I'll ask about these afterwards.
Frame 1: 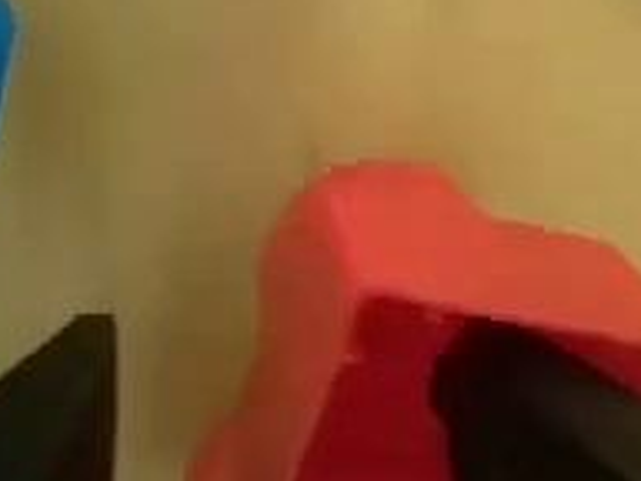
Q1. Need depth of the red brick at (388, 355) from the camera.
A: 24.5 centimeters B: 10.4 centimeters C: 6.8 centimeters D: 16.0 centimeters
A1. B

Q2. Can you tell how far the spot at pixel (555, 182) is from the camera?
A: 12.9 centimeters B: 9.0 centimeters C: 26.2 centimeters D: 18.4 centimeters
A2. A

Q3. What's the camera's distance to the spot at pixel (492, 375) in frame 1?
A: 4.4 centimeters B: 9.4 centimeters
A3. B

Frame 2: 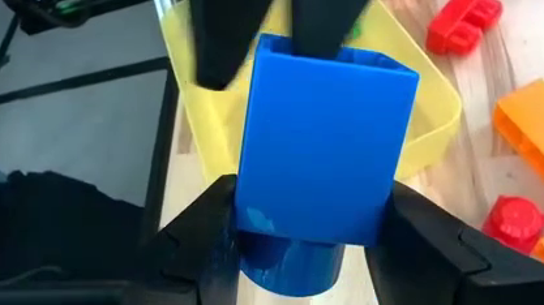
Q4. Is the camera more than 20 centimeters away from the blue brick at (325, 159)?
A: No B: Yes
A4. A

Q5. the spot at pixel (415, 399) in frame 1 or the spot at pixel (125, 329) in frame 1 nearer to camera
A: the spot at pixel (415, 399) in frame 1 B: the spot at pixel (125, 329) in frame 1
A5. A

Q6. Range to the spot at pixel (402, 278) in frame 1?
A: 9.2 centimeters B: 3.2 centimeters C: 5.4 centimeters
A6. A

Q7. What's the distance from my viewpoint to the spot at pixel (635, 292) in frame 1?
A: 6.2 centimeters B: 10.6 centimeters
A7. B

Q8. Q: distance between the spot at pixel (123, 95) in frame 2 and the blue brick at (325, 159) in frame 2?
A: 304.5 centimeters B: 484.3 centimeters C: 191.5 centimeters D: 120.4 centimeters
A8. C

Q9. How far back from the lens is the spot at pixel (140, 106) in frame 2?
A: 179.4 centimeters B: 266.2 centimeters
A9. A

